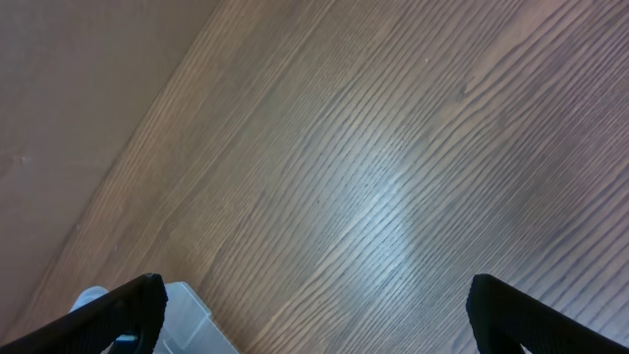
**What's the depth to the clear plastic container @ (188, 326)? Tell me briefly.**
In this image, the depth of the clear plastic container @ (188, 326) is roughly 45.7 centimetres.

